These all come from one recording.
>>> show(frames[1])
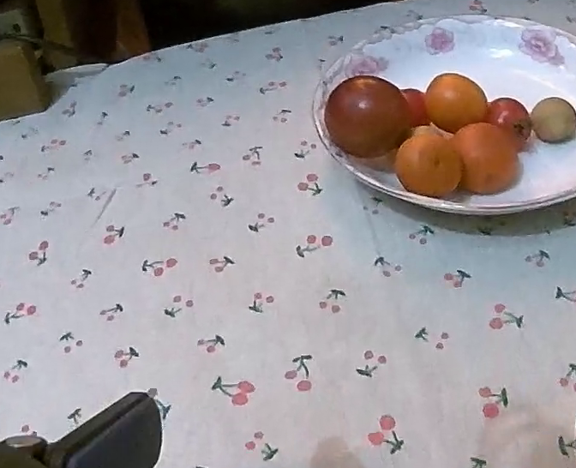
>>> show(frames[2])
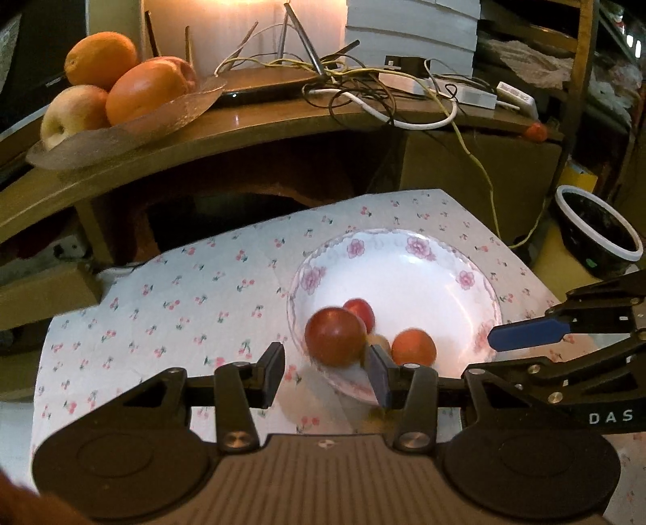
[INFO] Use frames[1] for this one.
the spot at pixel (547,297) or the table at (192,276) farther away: The table at (192,276)
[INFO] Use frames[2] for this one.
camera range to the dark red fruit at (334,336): 0.197 metres
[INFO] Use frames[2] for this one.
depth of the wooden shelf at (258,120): 0.281 metres
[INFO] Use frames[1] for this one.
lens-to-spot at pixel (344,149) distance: 0.321 metres
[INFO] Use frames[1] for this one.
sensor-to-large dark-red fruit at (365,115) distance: 0.308 metres
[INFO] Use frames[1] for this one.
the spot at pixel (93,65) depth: 0.479 metres
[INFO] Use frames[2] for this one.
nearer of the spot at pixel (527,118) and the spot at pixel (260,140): The spot at pixel (260,140)
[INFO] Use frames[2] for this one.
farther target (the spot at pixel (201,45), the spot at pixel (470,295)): The spot at pixel (201,45)
